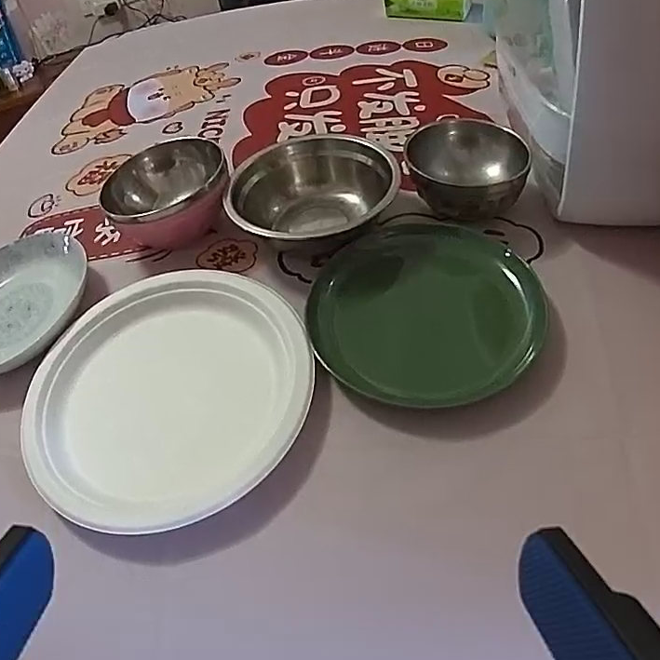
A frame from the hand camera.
Operator: Take the white plate at pixel (172, 399) as the reference point: in the frame, is the top steel bowl at pixel (307, 189) up or down from it?
Robot: up
Operator: Say right or left: which way should the white plate at pixel (172, 399) move to be centred horizontally in this photo?
Robot: right
Operator: in the photo, does the green plate at pixel (421, 316) have to go down or up to get to the top steel bowl at pixel (307, 189)?
Robot: up
Operator: Taking the top steel bowl at pixel (307, 189) as the fixed target, in which direction, right or left, must the green plate at pixel (421, 316) travel within the frame?
Robot: left
Operator: Would a 10 in gap between the fingers be too small for the green plate at pixel (421, 316)?
Robot: No.
